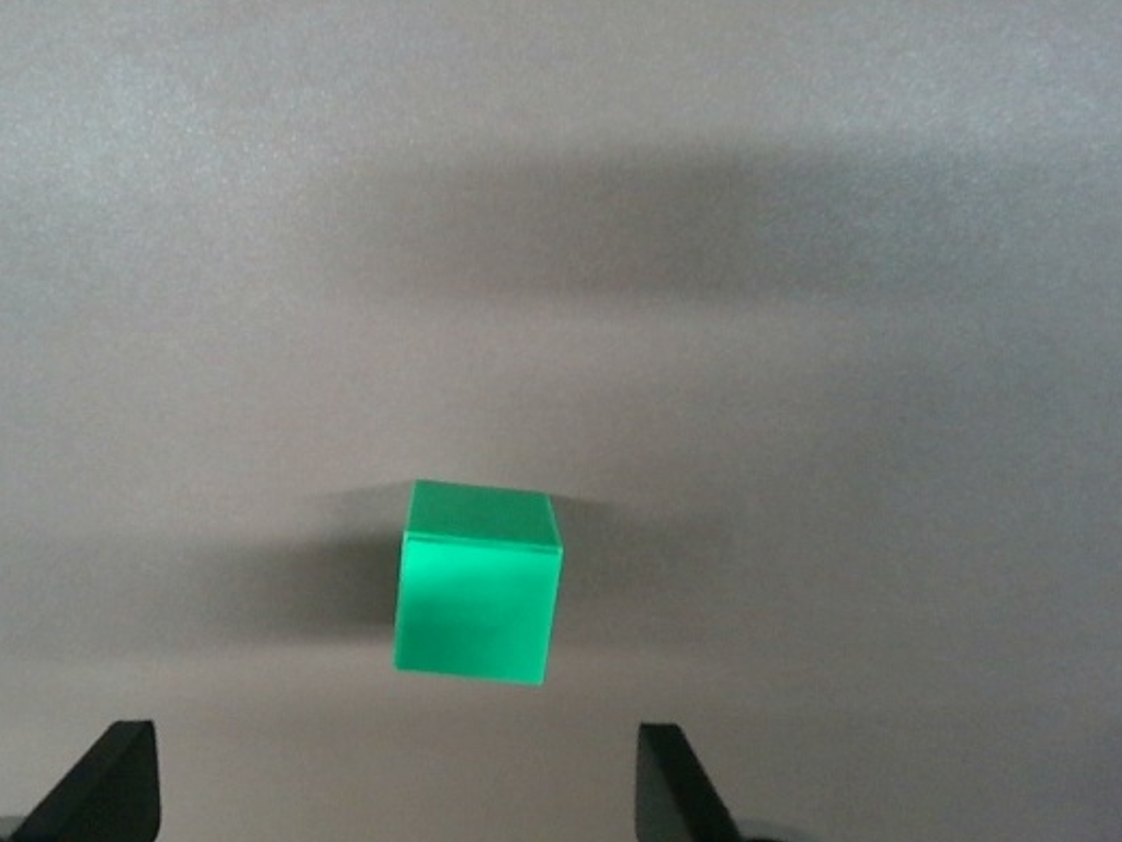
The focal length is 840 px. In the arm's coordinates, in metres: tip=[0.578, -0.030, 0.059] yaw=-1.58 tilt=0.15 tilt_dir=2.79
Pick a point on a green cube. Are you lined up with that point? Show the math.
Green cube: pixel (480, 545)
Where the gripper would land: (424, 632)
Error right in the picture ≈ 0.016 m
Error up in the picture ≈ 0.038 m
Picture right, in the arm's axes = (cos(yaw), sin(yaw)) = (cos(-1.58), sin(-1.58)) = (-0.009, -1.000)
Picture up, in the arm's axes = (-sin(yaw), cos(yaw)) = (1.000, -0.009)
Move = error right × picture right + error up × picture up = 0.016 × (-0.009, -1.000) + 0.038 × (1.000, -0.009) = (0.038, -0.016) m
Target = tip + move = (0.578, -0.030) + (0.038, -0.016) = (0.616, -0.046) m
Length of the move = √(0.038² + (-0.016)²) = 0.041 m
Lined up (within 0.02 m)? 0.041 ≥ 0.02, so no
